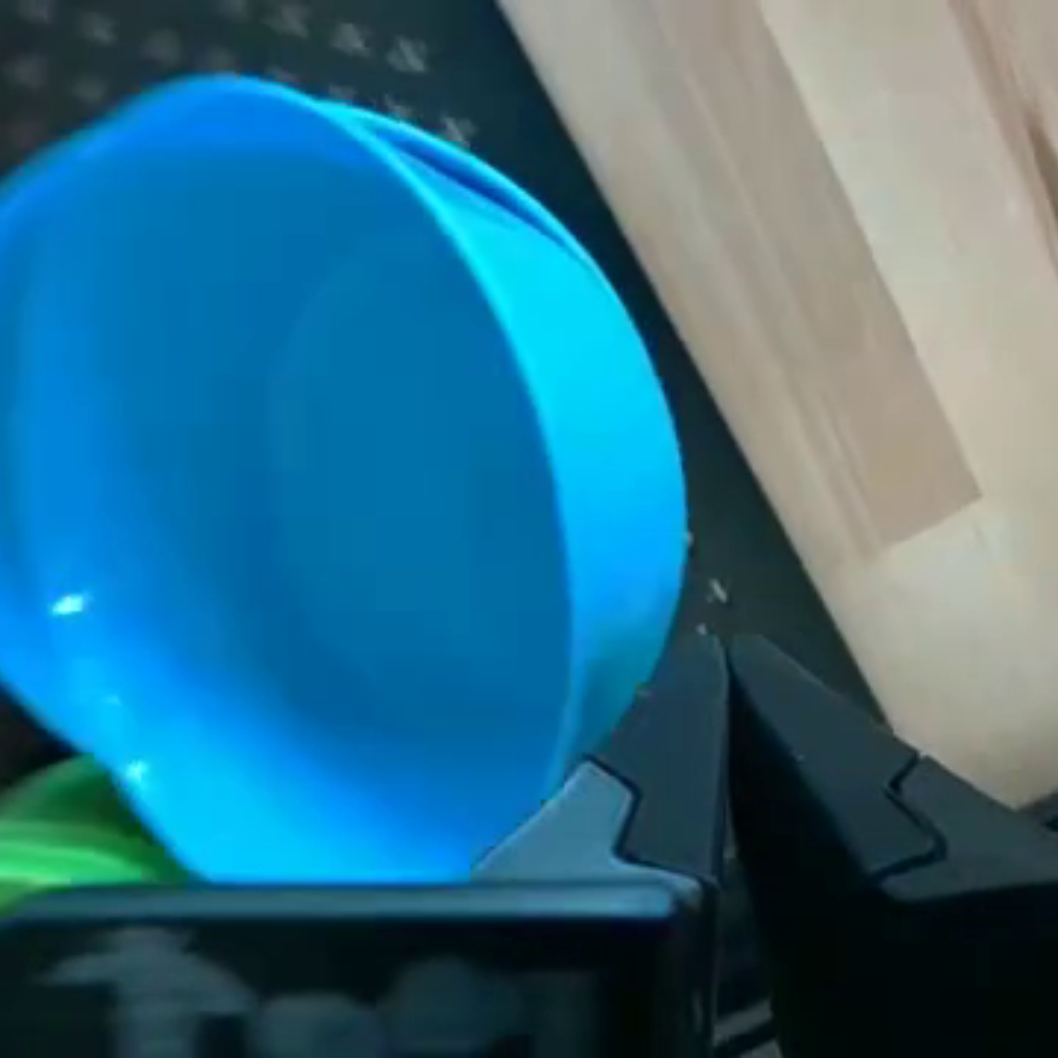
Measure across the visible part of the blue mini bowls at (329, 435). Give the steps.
Physical size ~ 12.2 cm
Edge pixels: (46, 724), (549, 212)
Size in the image = sqrt((549 - 46)**2 + (724 - 212)**2) = 718 px
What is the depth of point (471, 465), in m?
0.175
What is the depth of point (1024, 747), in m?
0.240
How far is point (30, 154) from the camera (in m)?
0.184
